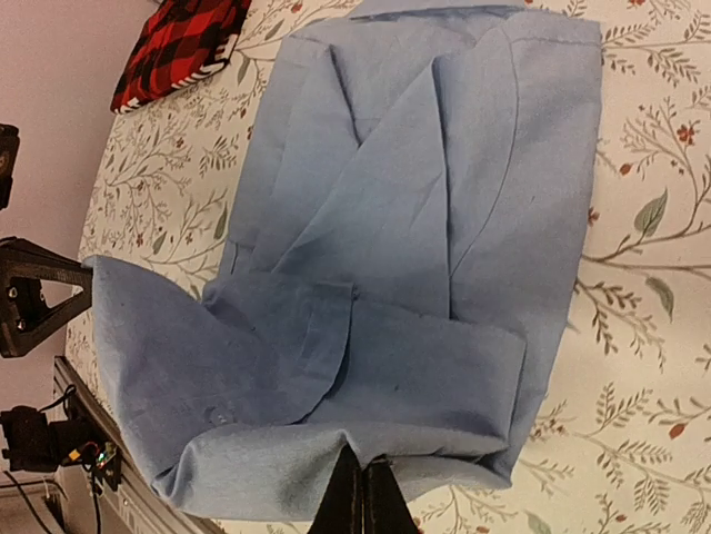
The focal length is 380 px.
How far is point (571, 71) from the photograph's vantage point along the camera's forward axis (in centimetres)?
19.3

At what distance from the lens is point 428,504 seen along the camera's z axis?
0.21 meters

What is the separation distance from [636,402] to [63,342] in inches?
32.49

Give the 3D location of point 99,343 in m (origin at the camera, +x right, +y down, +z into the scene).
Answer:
(-0.129, 0.039, 0.156)

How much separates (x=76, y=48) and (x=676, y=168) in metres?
0.81

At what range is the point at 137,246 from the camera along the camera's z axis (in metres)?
0.41

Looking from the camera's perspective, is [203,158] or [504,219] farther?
[203,158]

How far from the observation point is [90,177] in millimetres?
542

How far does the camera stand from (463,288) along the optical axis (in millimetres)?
210

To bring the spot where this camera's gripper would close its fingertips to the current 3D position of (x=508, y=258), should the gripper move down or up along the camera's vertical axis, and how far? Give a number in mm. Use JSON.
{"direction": "up", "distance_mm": 56}

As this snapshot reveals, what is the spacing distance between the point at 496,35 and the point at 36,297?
13.81 inches

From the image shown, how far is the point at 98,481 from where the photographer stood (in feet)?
1.39

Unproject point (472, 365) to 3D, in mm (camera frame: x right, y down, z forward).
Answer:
(63, 55, 197)

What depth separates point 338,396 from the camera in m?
0.23

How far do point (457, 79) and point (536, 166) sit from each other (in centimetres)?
8.0

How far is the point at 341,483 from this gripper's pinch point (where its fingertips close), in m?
0.02

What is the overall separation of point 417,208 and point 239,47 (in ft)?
1.01

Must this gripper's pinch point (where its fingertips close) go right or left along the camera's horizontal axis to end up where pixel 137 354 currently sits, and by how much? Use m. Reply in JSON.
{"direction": "left", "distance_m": 0.108}

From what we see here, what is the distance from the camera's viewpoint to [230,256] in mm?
312

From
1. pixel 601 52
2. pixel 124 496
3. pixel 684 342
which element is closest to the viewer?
pixel 684 342

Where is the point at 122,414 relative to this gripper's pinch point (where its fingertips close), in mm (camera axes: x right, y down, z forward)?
(-103, 12, 41)

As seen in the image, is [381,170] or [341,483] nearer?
[341,483]

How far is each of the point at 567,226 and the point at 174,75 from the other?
1.408 ft

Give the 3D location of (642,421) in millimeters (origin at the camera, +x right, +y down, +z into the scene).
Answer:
(157, 86, 155)

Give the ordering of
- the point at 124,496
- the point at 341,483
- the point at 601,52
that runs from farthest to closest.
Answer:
the point at 124,496 → the point at 601,52 → the point at 341,483

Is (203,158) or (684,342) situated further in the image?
(203,158)

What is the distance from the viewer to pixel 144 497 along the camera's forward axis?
1.165ft
